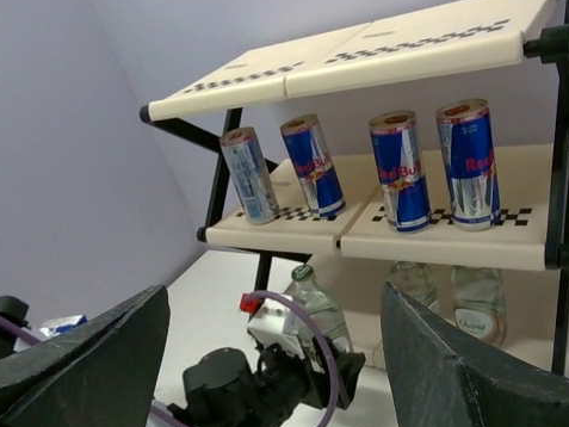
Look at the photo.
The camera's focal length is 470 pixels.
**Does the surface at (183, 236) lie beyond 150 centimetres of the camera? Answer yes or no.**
no

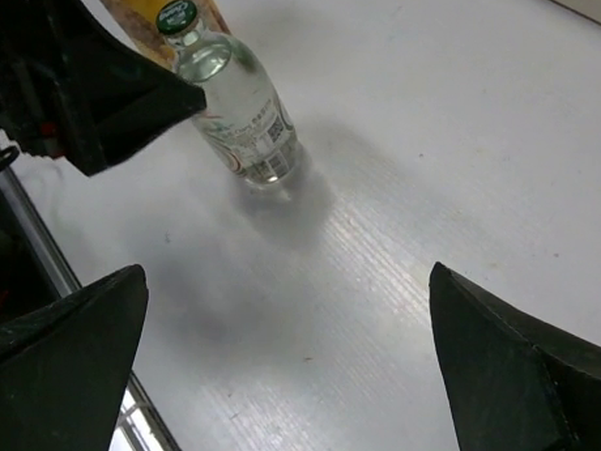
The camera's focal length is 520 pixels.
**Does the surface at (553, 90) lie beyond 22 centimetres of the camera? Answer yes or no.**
yes

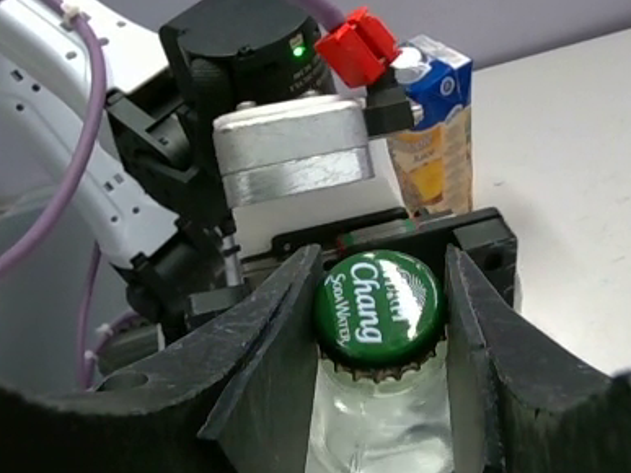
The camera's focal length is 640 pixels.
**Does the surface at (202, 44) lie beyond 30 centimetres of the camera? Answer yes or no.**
no

